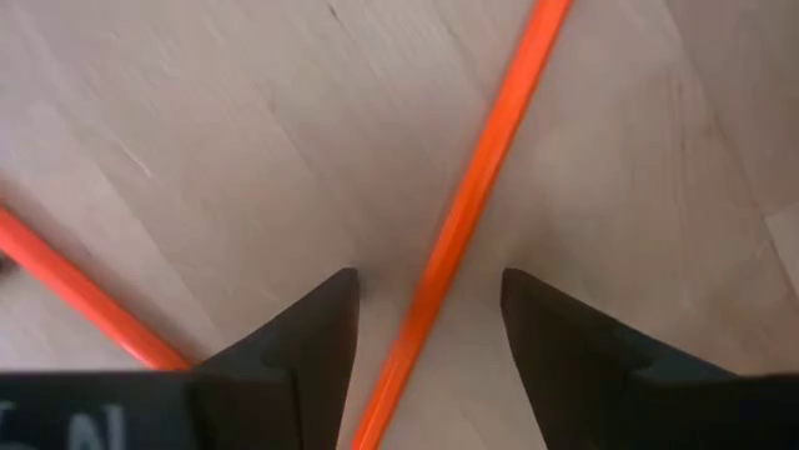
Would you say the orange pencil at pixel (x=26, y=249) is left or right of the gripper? Looks like left.
